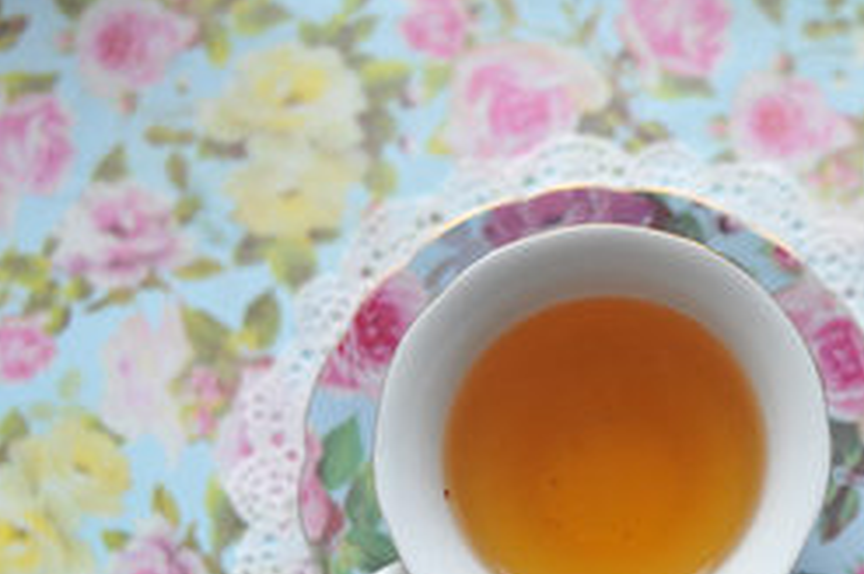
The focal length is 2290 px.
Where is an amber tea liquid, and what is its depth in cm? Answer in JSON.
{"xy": [603, 453], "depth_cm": 50.7}
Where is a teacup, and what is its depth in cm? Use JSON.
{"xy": [596, 453], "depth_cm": 50.7}
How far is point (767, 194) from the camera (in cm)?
54.7
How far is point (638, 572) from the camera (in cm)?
50.5
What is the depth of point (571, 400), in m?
0.51
